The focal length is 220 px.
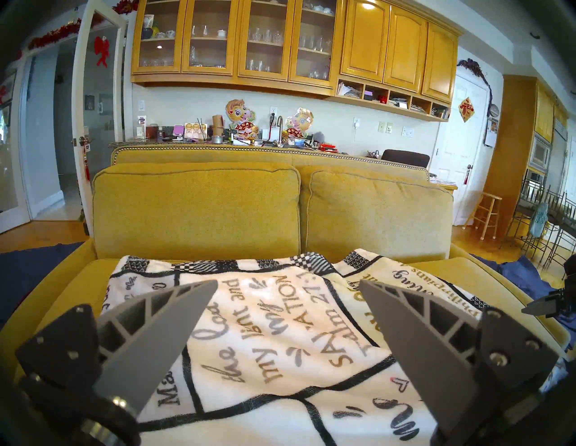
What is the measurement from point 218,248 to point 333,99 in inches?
78.02

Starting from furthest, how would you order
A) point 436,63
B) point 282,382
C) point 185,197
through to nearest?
point 436,63, point 185,197, point 282,382

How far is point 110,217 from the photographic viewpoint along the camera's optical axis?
572 millimetres

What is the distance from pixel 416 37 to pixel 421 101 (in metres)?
0.63

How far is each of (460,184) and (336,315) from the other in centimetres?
341.7

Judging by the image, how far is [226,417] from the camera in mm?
207

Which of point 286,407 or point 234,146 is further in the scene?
point 234,146

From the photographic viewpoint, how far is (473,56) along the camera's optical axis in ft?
6.75

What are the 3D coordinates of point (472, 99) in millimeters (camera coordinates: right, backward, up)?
(2387, -2314, 1607)

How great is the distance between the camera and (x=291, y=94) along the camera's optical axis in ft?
6.56

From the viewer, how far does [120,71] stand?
1.61 metres

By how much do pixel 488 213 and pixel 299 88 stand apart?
2909 millimetres

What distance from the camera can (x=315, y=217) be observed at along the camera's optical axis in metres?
0.71

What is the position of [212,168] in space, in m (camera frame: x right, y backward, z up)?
(-0.226, -0.644, 0.164)

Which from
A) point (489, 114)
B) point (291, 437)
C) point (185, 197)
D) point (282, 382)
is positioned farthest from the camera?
point (489, 114)

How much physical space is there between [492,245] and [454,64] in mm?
2297

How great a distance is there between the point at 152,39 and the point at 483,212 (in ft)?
14.32

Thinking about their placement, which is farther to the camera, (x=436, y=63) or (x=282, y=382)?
(x=436, y=63)

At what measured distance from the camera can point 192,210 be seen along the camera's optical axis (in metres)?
0.59

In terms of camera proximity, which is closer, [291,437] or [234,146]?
[291,437]

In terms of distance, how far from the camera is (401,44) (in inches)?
67.41

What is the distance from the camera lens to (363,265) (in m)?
0.56

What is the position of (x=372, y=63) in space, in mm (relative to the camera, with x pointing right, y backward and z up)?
(759, -1765, 1437)
